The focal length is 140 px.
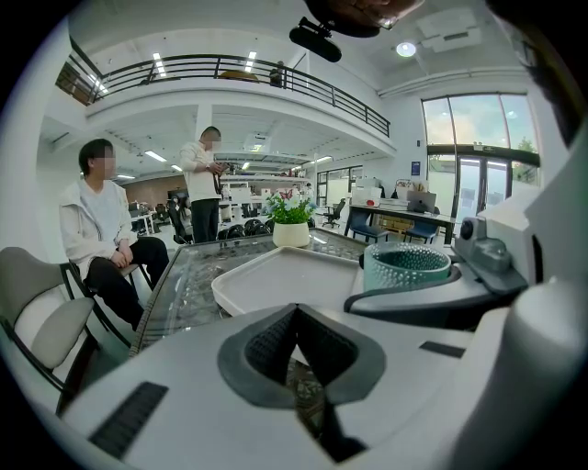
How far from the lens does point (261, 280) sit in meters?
0.253

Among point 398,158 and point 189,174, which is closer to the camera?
point 189,174

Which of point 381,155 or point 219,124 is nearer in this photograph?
point 219,124

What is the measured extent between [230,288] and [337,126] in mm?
3515

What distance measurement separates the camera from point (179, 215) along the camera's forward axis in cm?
201.1

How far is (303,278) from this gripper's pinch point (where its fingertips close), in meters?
0.157

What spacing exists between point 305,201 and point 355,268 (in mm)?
272

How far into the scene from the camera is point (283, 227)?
43.7cm

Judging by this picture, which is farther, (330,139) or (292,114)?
(330,139)

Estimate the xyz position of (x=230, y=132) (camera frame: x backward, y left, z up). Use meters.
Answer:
(-2.811, 1.635, 2.623)

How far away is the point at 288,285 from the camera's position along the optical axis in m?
0.242

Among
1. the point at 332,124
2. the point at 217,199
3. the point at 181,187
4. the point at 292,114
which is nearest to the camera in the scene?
the point at 217,199

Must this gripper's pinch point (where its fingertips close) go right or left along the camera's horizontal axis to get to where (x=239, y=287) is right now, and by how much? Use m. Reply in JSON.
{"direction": "left", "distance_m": 0.106}

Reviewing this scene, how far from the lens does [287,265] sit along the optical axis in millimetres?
309

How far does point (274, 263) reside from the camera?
1.030 ft

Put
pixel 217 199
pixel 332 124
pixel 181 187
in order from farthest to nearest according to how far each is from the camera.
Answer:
pixel 181 187 > pixel 332 124 > pixel 217 199

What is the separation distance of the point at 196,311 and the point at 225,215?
2.703m

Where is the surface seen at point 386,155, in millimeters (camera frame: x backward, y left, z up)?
(-3654, -2942, 2647)

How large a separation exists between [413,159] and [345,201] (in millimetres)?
2719

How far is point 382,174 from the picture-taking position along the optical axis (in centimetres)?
407.9

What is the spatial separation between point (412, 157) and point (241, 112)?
15.469ft

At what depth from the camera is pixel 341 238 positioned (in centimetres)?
56.8

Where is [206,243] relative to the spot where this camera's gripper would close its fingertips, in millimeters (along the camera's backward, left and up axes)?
(-347, 334, 29)

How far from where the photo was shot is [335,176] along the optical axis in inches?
229.06

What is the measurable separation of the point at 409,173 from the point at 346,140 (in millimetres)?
2174

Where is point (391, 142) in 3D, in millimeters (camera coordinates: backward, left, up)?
(-3272, -2955, 2902)

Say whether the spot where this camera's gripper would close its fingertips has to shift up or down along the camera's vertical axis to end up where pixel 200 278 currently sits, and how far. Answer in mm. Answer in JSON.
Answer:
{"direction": "down", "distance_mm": 38}
